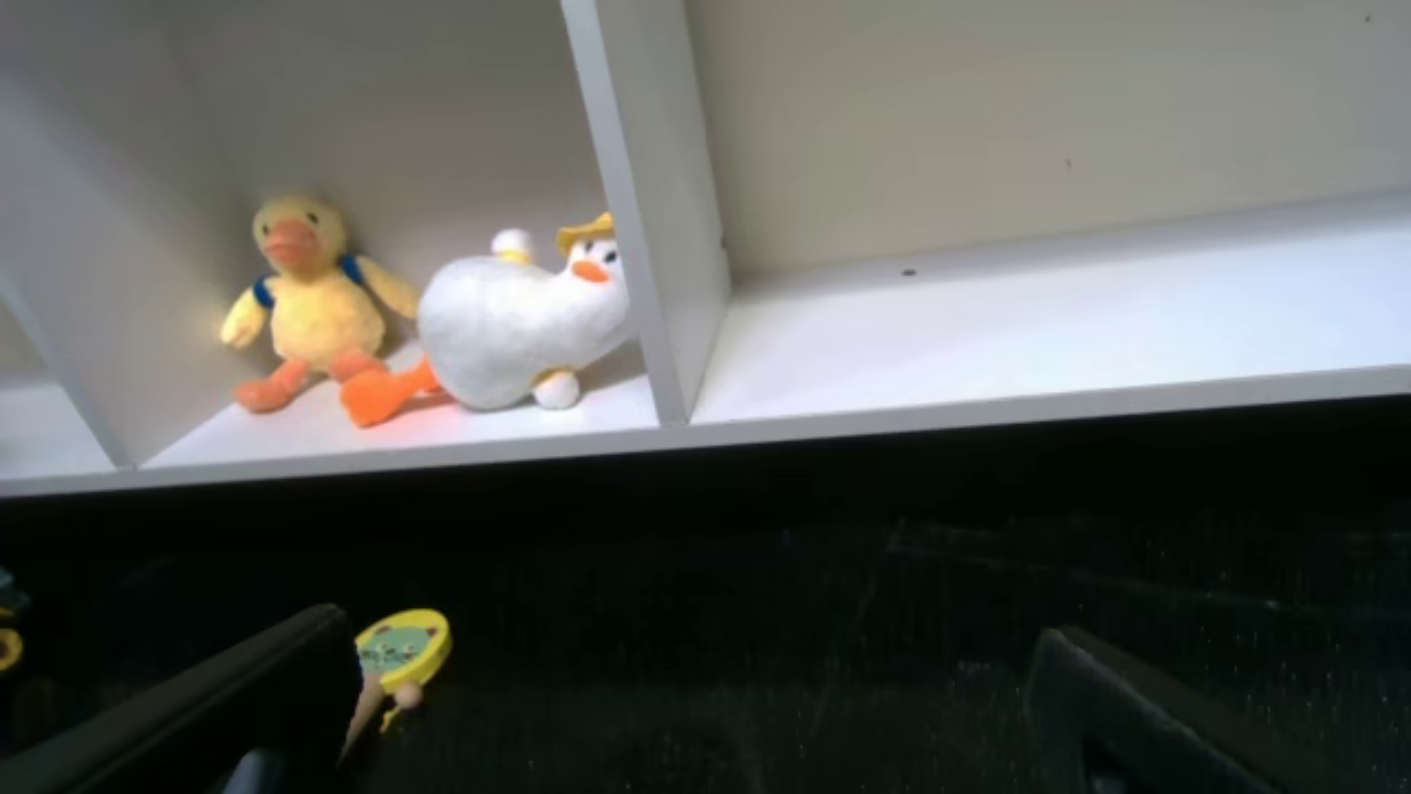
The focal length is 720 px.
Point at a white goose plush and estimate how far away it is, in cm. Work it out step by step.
Position in the image: (521, 323)
Edge pixels: (470, 259), (495, 409)
Size in the image = √((495 − 470)² + (409 − 259)²) = 152 px
Actual size ≈ 7.5 cm
Distance = focal length × actual size ÷ size in the image = 720 × 7.5 ÷ 152 = 35.5 cm
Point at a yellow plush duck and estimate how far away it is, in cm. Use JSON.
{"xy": [325, 327], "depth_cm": 43.9}
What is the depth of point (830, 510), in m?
0.390
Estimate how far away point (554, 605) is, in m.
0.364
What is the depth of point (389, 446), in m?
0.359
